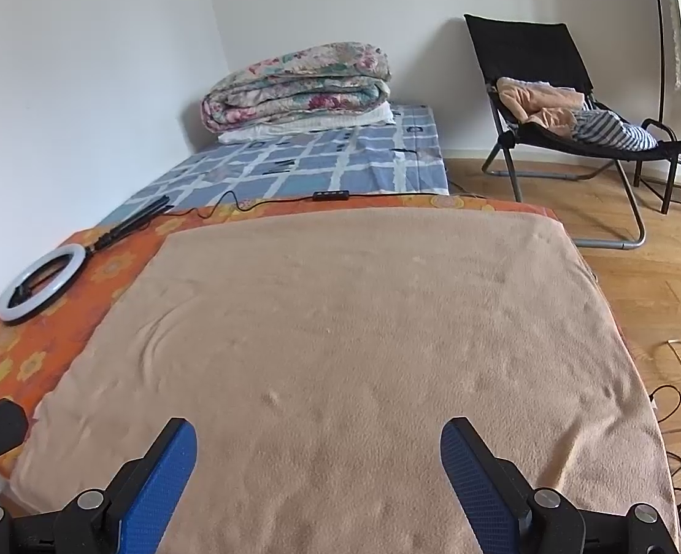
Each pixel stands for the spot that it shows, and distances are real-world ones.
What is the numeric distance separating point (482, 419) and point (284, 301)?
25.9cm

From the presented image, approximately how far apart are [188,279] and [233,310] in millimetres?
126

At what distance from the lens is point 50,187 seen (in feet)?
2.588

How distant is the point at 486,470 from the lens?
0.258ft

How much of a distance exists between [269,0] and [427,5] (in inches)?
29.77

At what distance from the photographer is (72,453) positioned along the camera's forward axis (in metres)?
0.282

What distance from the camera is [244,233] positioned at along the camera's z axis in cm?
59.9

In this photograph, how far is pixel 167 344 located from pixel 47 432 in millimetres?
187

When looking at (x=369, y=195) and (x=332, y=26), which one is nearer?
(x=369, y=195)

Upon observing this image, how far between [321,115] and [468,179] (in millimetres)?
675

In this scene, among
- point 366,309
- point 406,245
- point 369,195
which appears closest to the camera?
point 366,309

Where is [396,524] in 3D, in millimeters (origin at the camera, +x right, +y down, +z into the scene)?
(41, 170, 220)

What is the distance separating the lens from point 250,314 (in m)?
0.428

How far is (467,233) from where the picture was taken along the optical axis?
520mm

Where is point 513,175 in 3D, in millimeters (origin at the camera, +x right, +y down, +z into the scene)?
(587, -355, 1163)

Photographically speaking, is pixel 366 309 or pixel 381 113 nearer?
pixel 366 309

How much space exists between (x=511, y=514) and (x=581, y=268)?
482mm

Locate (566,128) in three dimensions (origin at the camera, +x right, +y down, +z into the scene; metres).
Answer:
(0.668, -0.456, 0.914)

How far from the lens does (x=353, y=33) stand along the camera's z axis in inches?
60.99

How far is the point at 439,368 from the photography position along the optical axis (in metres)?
0.332

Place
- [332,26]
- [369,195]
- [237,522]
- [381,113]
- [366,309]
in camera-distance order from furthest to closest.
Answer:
1. [332,26]
2. [381,113]
3. [369,195]
4. [366,309]
5. [237,522]

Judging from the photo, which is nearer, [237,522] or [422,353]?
[237,522]

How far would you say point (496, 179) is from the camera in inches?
59.53
